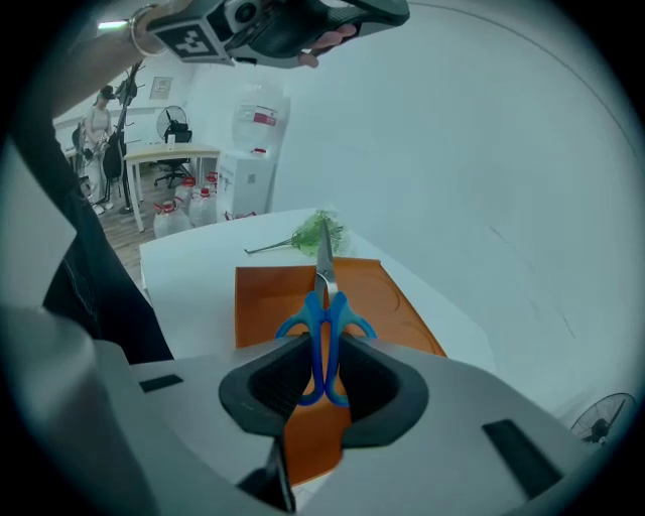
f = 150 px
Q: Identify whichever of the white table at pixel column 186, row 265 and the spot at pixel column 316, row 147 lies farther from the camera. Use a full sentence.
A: Out of the white table at pixel column 186, row 265 and the spot at pixel column 316, row 147, the one further from the camera is the spot at pixel column 316, row 147.
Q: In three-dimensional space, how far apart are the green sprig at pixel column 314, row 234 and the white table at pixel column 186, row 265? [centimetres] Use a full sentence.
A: A string stretched from the green sprig at pixel column 314, row 234 to the white table at pixel column 186, row 265 would measure 27 centimetres.
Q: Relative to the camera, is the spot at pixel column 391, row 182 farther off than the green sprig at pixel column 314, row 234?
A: yes
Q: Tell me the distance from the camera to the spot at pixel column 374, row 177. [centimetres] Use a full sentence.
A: The range from the camera to the spot at pixel column 374, row 177 is 62 centimetres.
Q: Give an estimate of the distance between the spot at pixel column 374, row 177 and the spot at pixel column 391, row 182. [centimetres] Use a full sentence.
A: The actual distance between the spot at pixel column 374, row 177 and the spot at pixel column 391, row 182 is close to 8 centimetres.
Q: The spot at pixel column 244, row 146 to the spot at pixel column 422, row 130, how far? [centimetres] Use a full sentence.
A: The spot at pixel column 244, row 146 and the spot at pixel column 422, row 130 are 87 centimetres apart.
